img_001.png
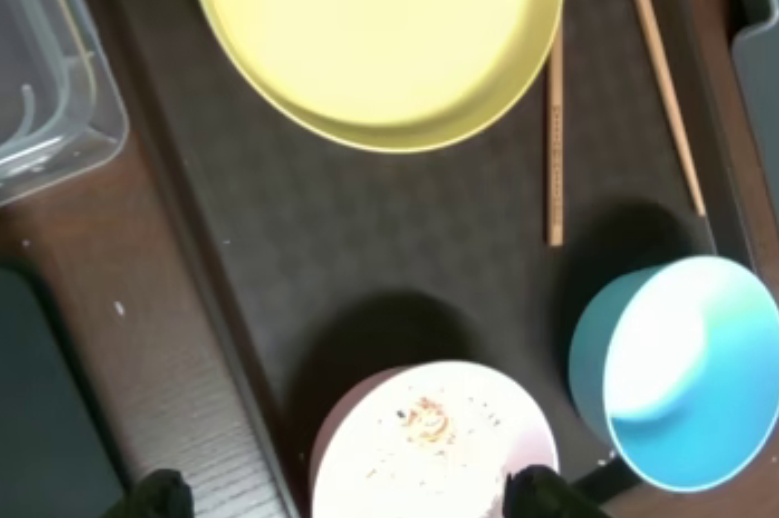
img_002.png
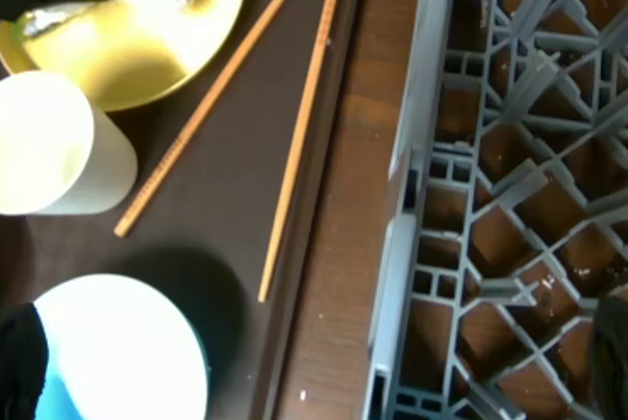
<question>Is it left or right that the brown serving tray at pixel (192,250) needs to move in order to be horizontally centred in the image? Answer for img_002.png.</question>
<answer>Right.</answer>
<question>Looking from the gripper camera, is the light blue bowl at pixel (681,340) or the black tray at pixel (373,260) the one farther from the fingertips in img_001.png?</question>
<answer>The light blue bowl.</answer>
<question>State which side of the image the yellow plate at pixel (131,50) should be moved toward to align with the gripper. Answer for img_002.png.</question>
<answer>Right.</answer>
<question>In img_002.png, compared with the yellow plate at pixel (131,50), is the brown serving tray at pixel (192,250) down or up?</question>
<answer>Down.</answer>
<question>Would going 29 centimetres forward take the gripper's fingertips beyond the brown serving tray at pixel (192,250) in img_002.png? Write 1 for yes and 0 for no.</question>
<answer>1</answer>
